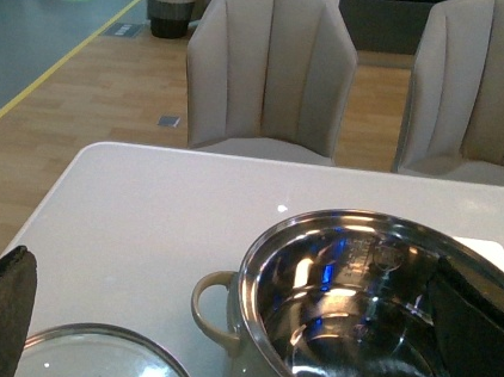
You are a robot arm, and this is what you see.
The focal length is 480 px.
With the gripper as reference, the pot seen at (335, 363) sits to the right.
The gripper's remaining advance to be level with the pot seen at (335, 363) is 0.215 meters.
